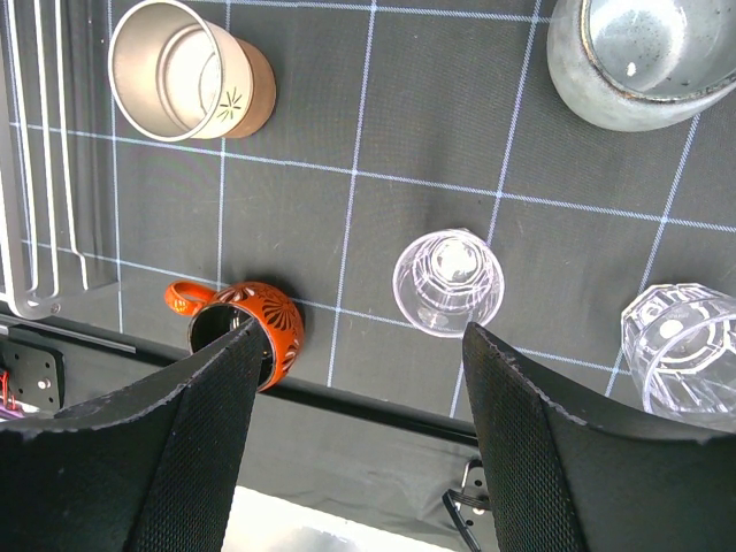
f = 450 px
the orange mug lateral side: left
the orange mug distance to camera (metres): 0.323
